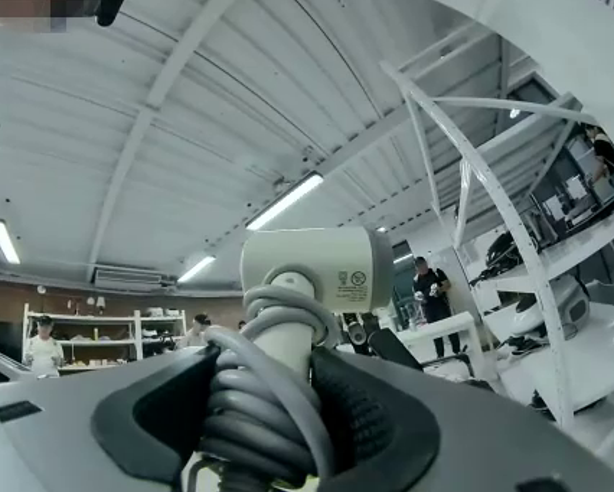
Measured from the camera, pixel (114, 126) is 126 centimeters away.
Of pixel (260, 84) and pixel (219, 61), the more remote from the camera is pixel (260, 84).
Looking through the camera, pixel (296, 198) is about 252 centimeters away.
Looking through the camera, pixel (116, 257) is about 296 centimeters away.
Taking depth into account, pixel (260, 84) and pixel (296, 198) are 128 centimeters apart.
